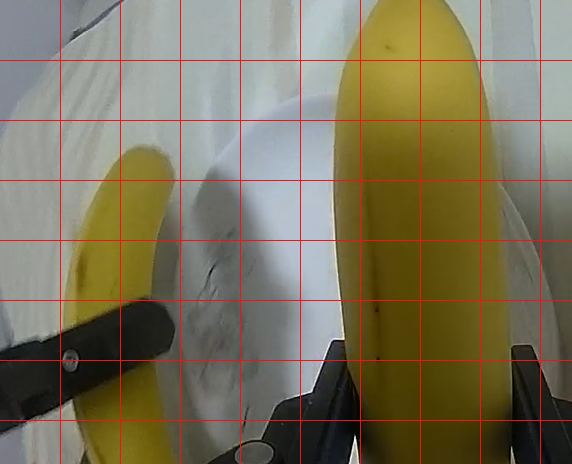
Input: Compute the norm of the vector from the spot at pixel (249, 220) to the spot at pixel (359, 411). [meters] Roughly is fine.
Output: Somewhere around 0.18m.
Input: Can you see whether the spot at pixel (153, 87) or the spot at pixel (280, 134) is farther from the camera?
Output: The spot at pixel (153, 87), I'd say.
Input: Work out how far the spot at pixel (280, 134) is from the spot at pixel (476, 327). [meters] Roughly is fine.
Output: Approximately 0.18m.
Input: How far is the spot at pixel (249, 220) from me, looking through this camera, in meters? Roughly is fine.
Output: Close to 0.27m.
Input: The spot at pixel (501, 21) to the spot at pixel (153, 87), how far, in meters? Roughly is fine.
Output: My estimate is 0.21m.
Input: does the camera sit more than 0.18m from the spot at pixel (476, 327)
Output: No
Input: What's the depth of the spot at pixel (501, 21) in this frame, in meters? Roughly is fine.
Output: Its depth is about 0.19m.
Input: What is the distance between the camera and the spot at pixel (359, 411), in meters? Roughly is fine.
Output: The camera is 0.10m from the spot at pixel (359, 411).
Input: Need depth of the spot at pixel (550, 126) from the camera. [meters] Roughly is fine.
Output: Looks like 0.17m.
